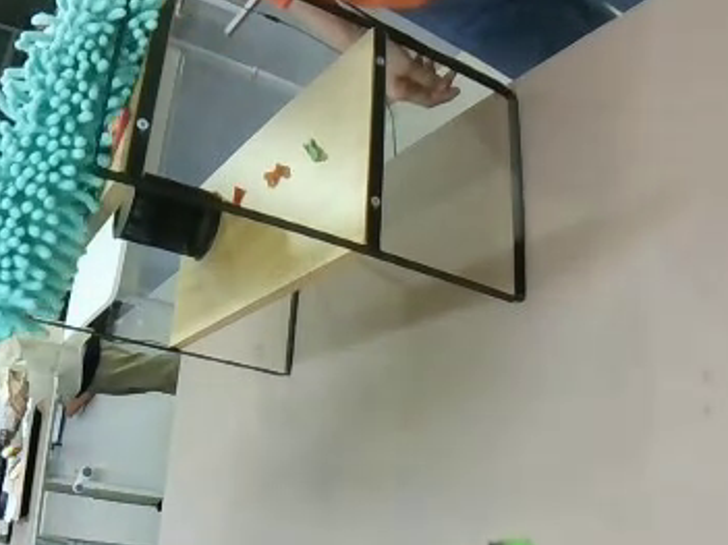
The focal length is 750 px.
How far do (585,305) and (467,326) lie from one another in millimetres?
135

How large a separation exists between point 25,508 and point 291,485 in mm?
1667

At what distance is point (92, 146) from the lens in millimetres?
470

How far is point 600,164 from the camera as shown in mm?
574

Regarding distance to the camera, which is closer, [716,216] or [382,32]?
[716,216]

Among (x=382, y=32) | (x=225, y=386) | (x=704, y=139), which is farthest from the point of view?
(x=225, y=386)

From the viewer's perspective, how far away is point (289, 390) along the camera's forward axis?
35.68 inches

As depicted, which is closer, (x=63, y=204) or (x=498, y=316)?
(x=63, y=204)

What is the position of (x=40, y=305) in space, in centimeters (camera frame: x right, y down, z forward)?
(-21.7, 2.0, 46.8)

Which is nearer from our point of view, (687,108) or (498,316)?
(687,108)

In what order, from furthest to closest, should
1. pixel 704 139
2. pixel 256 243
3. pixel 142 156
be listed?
pixel 256 243 > pixel 704 139 > pixel 142 156

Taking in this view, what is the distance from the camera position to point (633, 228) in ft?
1.75

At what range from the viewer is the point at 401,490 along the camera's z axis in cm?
67.7

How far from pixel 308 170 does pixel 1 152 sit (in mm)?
257

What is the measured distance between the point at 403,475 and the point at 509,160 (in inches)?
12.09

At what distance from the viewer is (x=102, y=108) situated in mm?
473

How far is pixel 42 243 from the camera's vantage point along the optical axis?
463 millimetres

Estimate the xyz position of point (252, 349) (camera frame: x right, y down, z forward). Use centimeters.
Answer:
(-15.6, 10.7, 102.7)

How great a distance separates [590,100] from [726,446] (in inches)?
12.16

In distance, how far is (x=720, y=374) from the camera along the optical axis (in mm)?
438

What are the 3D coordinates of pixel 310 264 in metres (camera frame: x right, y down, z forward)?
(-0.043, -0.007, 0.595)

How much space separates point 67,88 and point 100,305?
155.6cm

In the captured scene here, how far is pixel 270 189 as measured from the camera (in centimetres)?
69.0
